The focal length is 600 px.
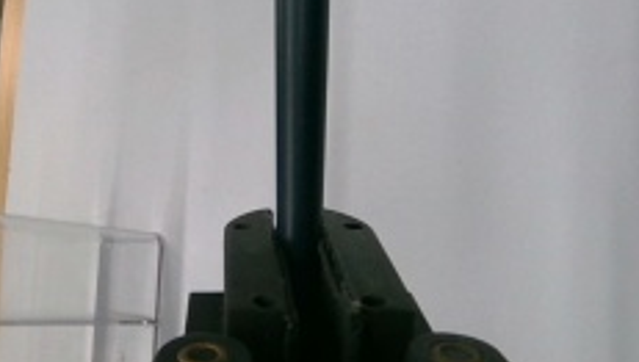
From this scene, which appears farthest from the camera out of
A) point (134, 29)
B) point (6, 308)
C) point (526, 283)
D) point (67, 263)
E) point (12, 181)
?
point (12, 181)

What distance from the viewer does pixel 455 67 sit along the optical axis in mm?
203

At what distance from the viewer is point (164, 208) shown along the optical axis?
0.944 feet

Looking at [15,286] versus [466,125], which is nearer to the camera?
[466,125]

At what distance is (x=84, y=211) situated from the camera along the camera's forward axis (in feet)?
1.10

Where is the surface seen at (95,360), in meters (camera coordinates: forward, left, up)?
(0.247, 0.098, -0.079)

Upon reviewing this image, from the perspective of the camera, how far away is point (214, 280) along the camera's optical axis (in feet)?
0.84

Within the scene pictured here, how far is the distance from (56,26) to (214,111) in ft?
0.62

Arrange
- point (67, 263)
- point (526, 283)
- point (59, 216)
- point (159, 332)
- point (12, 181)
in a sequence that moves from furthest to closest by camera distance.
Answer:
point (12, 181) > point (59, 216) > point (159, 332) > point (67, 263) > point (526, 283)

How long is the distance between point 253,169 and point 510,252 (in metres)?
0.11

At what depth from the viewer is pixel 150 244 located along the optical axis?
278 millimetres

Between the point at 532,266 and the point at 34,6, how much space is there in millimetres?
390

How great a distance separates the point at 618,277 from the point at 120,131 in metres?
0.25

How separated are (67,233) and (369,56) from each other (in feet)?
0.47

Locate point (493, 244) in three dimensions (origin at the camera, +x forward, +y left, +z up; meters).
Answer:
(0.185, -0.050, -0.019)

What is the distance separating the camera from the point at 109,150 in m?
0.33

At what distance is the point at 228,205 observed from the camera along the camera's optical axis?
26.0cm

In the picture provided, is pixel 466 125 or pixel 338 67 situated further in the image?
pixel 338 67

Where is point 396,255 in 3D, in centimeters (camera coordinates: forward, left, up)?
(20.5, -2.5, -2.5)

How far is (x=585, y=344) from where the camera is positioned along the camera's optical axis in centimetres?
16.5

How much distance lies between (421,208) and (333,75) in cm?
6.5

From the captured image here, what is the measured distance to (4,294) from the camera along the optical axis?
8.57 inches

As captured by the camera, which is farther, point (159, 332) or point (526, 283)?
point (159, 332)
